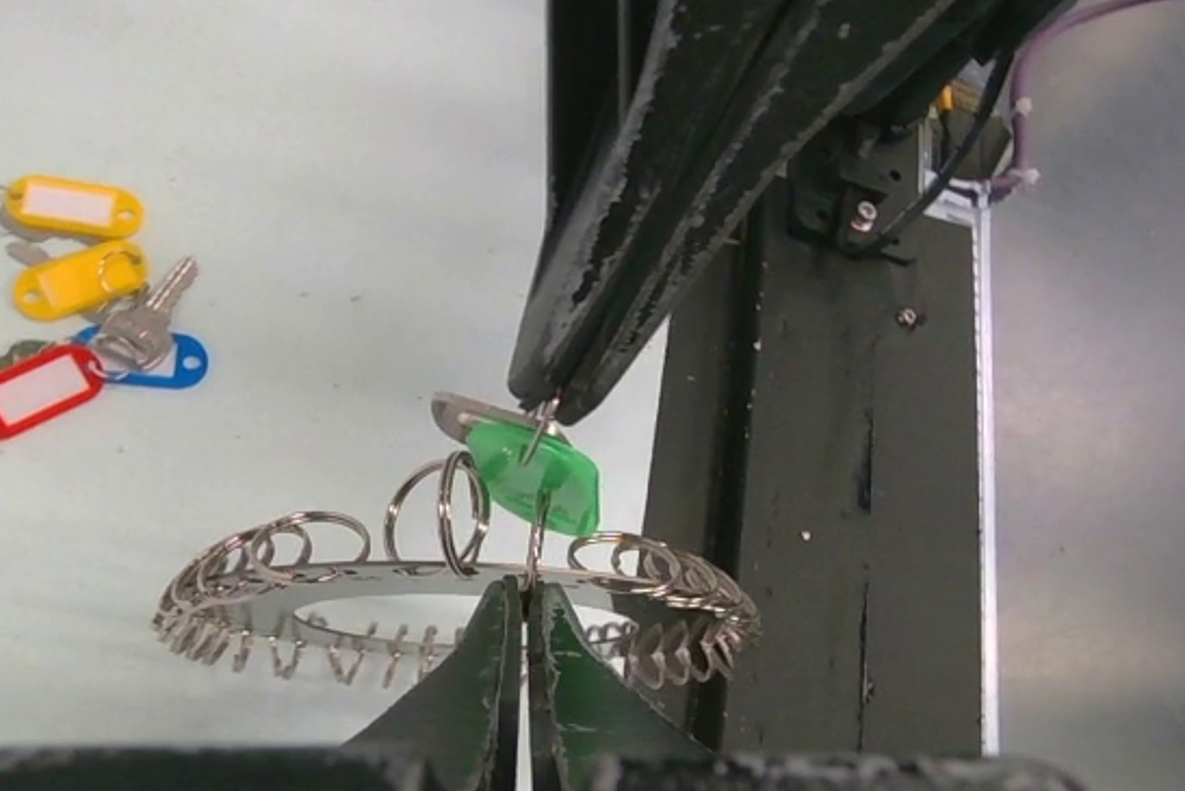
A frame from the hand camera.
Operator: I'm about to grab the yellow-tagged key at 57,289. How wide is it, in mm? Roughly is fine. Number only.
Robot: 22
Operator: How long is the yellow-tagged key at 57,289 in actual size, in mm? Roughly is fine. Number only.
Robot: 49
